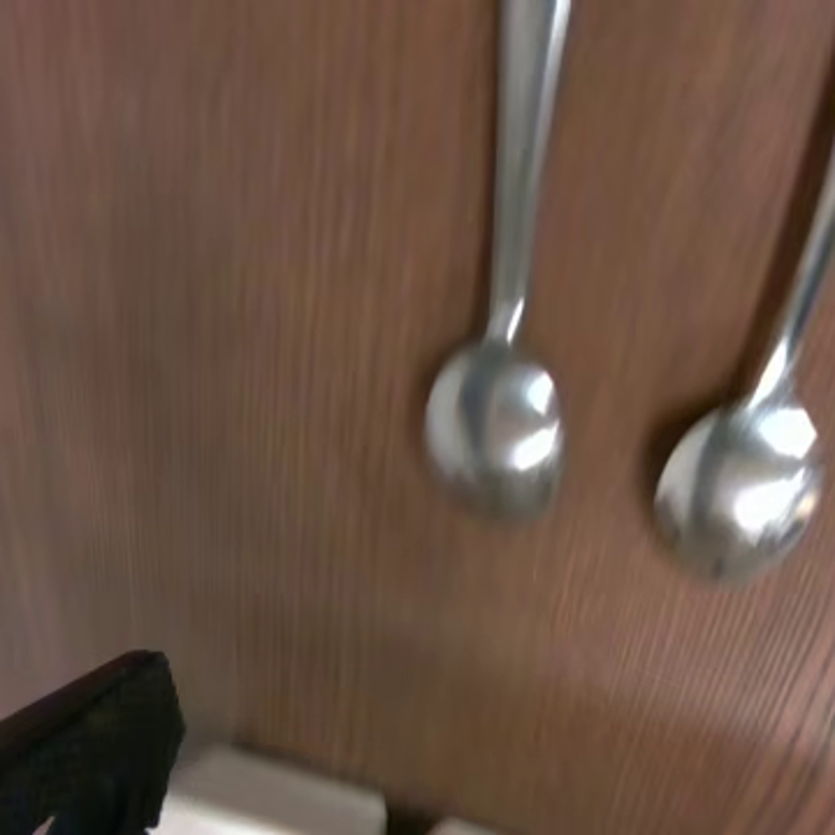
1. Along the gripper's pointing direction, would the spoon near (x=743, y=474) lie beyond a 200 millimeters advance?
No
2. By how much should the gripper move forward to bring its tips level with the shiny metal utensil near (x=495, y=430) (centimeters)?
Approx. 13.3 centimeters.
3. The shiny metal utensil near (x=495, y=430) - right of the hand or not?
No
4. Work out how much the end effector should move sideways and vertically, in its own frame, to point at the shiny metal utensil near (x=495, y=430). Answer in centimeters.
It's 1.0 centimeters left and 2.7 centimeters down in the gripper's frame.
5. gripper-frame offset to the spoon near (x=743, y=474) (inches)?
In the gripper's own frame, the offset from the fingertips to the spoon near (x=743, y=474) is 2.4 inches right, 1.3 inches down and 4.5 inches forward.
